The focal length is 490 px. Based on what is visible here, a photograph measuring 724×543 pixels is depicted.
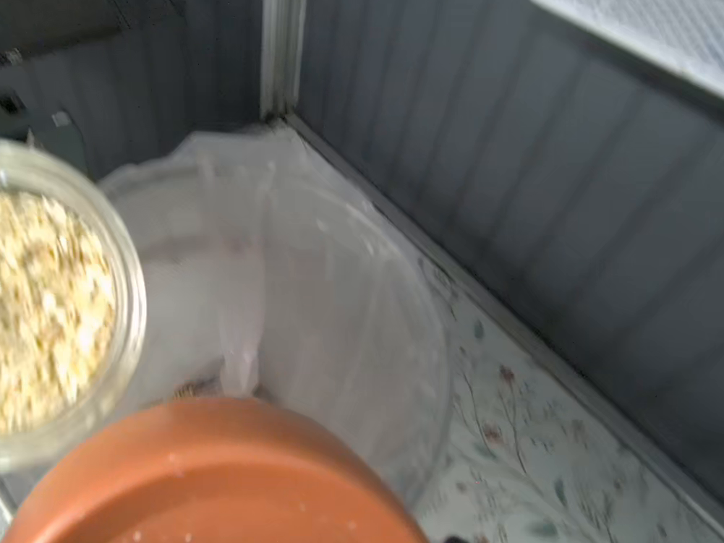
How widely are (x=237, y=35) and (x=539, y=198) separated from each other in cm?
48.7

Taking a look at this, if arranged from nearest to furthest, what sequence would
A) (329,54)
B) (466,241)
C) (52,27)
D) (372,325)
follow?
(372,325) < (52,27) < (466,241) < (329,54)

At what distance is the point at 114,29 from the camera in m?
0.473

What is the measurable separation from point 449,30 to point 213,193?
1.233 feet

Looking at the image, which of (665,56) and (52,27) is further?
(52,27)

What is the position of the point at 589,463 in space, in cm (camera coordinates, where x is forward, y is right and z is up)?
(57.9, 22.0, -18.5)

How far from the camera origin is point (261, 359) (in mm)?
446

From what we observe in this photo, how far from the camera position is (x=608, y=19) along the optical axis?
36.7 cm

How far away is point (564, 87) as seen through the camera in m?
0.529

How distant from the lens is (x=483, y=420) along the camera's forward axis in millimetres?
584

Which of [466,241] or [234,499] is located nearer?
[234,499]

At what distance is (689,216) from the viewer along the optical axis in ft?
1.634

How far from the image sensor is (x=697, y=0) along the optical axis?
35.5 cm

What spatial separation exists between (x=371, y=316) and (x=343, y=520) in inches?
10.31

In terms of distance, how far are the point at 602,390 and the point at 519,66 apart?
0.342 meters

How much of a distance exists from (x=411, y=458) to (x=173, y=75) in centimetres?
66.4

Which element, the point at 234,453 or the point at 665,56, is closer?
the point at 234,453

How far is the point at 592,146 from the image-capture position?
53.1 centimetres

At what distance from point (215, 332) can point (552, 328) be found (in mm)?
412

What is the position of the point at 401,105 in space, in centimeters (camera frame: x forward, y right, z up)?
(68.8, 4.2, 20.2)

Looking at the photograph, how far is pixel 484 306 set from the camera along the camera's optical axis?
683 mm

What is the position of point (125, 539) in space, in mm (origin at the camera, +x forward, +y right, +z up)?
(60, -32, -35)

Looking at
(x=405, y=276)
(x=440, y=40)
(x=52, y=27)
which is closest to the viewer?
(x=405, y=276)
